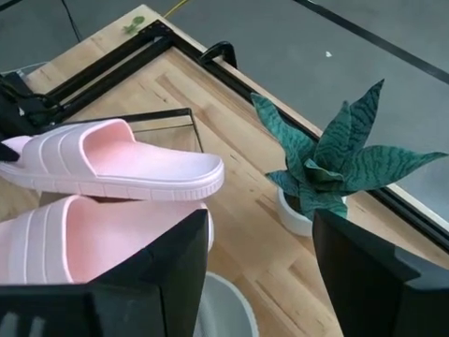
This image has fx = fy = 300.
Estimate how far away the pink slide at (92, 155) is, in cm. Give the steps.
True size ~ 22.0 cm
Edge pixels: (15, 150), (223, 166)
Size in pixels = sqrt((223 - 15)**2 + (166 - 150)**2) = 209 px
Distance = focal length * true size / size in pixels = 300 * 22.0 / 209 = 31.6 cm
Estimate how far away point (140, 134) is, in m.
0.42
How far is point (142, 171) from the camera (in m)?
0.32
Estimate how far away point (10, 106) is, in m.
0.33
